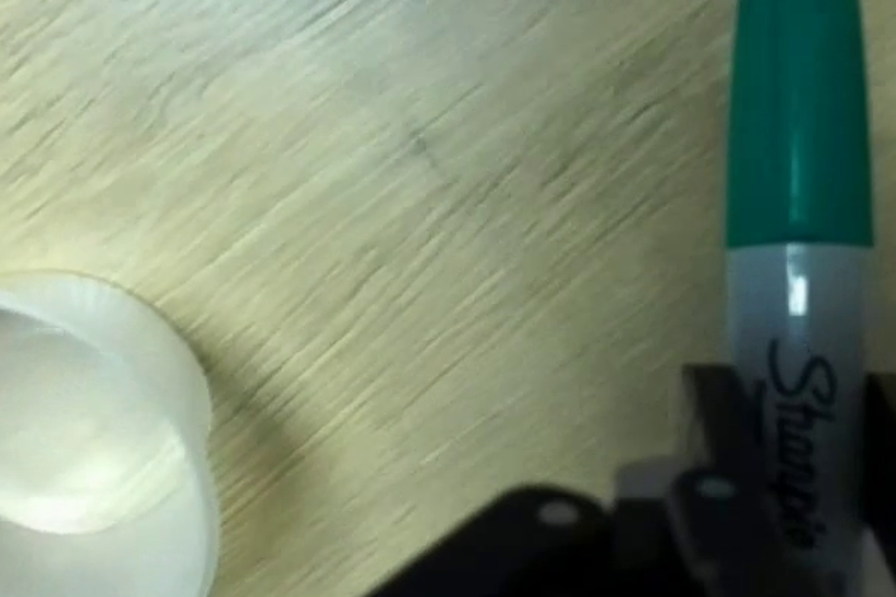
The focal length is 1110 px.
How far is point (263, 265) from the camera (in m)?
0.33
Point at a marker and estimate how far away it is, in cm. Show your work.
Pixel: (795, 133)
Endpoints: (729, 274), (868, 274)
Apparent span = 868 - 729 = 139 px
Physical span ~ 2.0 cm
Depth = focal length * physical span / apparent span = 1110 * 2.0 / 139 = 16.0 cm
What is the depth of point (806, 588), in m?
0.10
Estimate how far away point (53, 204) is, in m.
0.31
